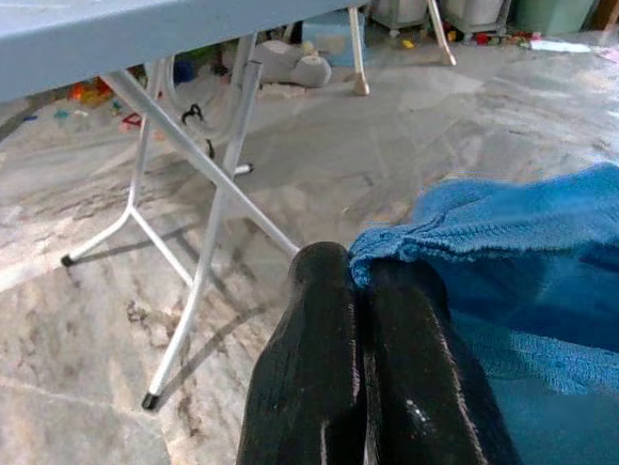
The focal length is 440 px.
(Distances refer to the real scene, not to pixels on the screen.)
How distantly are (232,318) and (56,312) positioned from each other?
0.41 m

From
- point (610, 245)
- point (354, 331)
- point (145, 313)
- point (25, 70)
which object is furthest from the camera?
point (145, 313)

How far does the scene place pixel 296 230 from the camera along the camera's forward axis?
3.946 feet

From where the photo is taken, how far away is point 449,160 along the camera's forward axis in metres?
1.43

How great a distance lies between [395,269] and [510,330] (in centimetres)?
4.3

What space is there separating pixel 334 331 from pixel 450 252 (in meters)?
0.03

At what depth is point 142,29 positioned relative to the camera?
1.224 ft

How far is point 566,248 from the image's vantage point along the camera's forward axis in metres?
0.08

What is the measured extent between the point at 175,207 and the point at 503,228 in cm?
127.5

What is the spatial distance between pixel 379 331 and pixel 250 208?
2.511 feet

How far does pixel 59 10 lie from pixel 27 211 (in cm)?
111.2

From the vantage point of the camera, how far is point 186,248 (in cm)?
116.8

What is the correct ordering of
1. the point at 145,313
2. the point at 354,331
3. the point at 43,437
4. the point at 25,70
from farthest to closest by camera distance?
1. the point at 145,313
2. the point at 43,437
3. the point at 25,70
4. the point at 354,331

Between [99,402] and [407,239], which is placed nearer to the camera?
[407,239]

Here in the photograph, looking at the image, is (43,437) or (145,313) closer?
(43,437)

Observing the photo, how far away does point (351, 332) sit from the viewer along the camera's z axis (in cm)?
6.5

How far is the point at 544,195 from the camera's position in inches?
3.95

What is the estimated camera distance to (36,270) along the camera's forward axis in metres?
1.12

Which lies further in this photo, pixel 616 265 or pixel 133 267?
pixel 133 267

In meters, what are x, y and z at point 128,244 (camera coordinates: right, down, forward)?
(-0.485, 0.033, 1.182)

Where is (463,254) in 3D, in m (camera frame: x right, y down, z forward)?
(0.029, 0.004, 0.081)

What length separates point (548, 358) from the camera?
9.5 cm

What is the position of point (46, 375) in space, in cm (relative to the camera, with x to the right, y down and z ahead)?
(-54.8, 29.9, 91.6)
